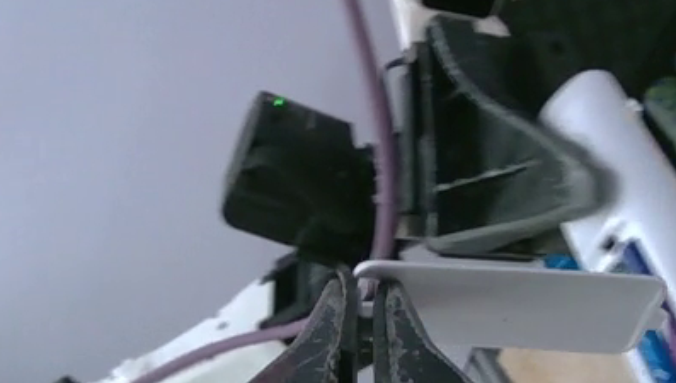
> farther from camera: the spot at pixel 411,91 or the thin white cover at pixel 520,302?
the spot at pixel 411,91
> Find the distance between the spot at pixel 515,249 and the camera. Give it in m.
0.302 m, roughly.
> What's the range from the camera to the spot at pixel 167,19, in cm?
That's 72.7 cm.
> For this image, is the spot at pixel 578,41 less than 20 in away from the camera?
no
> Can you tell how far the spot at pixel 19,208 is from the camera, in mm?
I'd say 764 mm.
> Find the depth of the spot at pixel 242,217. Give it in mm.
Roughly 392 mm.
